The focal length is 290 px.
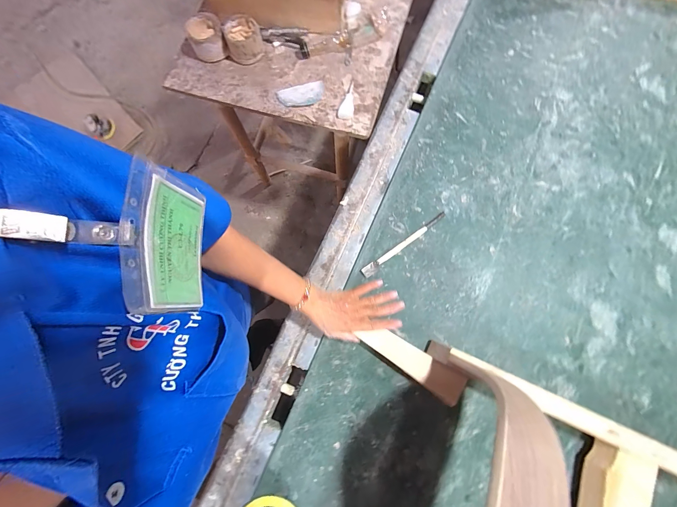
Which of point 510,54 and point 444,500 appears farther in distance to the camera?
point 510,54

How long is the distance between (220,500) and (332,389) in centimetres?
26.3

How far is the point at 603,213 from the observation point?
0.581m

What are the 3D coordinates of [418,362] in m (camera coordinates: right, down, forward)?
(0.141, 0.193, 0.506)

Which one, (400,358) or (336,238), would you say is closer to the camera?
(400,358)

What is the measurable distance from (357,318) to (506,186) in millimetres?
417

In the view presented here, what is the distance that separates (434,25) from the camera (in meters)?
0.694

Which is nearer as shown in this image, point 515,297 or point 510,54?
point 515,297

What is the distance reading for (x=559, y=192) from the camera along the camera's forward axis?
595 millimetres

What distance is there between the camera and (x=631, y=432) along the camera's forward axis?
17.58 inches

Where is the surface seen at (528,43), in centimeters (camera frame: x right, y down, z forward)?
(44.4, -48.8, 66.8)

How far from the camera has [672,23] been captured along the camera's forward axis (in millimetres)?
677

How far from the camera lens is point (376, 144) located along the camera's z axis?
631 mm

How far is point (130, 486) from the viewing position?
0.598 feet

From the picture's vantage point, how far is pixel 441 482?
489mm

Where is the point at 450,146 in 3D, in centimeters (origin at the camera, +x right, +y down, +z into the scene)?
(24.3, -23.3, 62.1)

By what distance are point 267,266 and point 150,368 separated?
24.5 centimetres

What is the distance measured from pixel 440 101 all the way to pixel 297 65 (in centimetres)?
35.4

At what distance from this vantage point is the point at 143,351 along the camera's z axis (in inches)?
7.17

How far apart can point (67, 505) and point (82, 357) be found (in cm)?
8.2

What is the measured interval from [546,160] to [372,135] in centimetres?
37.4

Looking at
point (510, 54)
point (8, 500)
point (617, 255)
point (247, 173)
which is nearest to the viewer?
point (8, 500)

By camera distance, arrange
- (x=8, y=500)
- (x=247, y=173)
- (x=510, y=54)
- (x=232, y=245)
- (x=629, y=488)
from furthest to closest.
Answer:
(x=247, y=173) > (x=510, y=54) > (x=629, y=488) > (x=232, y=245) > (x=8, y=500)
